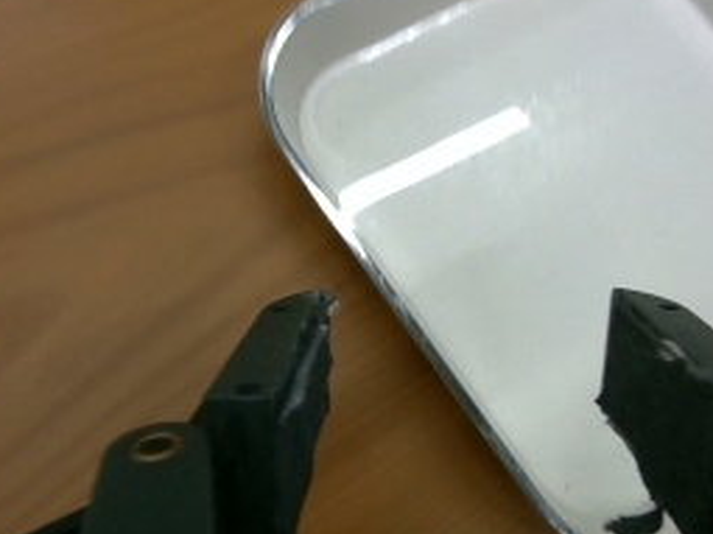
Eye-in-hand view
How far away does the spot at 471,524 sit from the point where this was shot (millimetres)? No need to be exact.

176 mm

Give an estimate of the distance between the spot at 183,322 and the spot at 471,524. Report lengths in millimetres. No need to be exact.

112 mm

How far back from the lens is the spot at 180,348 (millimetres)? No need to be exact.

202 mm

From this vantage point, how far off is the spot at 183,322 (millimetres)? No need to be exact.

205 mm

Distance of the spot at 197,188 from camera < 110 mm?

No

how far away is the spot at 197,188 from the spot at 219,102
Report lengths in millimetres. No need to be exact.

36 mm

If I'm looking through this camera, how far away is the spot at 219,102 (millimetres)? No need to be exact.

234 mm

